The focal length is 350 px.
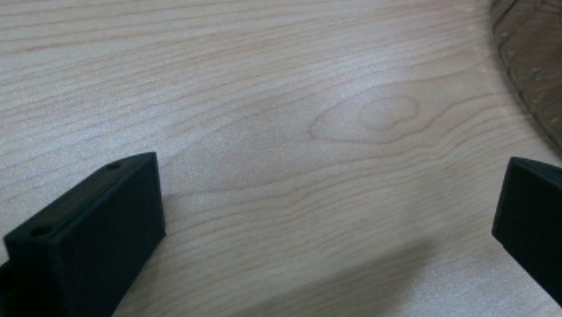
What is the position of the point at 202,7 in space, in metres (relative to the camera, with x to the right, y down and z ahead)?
(-0.029, -0.057, 0.131)

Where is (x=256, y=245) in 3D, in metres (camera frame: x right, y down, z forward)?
(-0.007, 0.025, 0.101)

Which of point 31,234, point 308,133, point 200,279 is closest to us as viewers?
point 31,234

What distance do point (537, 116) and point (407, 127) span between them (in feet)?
0.180

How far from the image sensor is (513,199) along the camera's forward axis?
8.3cm

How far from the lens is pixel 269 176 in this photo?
10.9 centimetres

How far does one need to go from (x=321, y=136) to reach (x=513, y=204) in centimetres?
5.9

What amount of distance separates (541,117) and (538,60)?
22 millimetres

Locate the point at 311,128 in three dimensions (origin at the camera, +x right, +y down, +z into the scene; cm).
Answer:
(1.1, -1.0, 11.8)

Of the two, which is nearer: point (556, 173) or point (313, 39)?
point (556, 173)

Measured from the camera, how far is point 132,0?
12.8cm

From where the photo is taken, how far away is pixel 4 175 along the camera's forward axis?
0.098 metres

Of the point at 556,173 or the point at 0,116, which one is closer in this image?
the point at 556,173

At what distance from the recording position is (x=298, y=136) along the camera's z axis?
0.381 ft

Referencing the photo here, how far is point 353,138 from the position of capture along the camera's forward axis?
11.9 centimetres

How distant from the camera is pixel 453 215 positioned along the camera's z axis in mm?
113

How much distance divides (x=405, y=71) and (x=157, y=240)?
0.107 m

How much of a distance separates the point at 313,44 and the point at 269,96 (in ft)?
0.099

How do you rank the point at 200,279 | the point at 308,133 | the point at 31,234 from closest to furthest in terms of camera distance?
the point at 31,234 < the point at 200,279 < the point at 308,133

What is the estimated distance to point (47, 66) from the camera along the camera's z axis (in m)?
0.113

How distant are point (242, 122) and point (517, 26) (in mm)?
116

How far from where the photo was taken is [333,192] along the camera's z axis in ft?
0.361

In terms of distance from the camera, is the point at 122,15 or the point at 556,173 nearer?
the point at 556,173
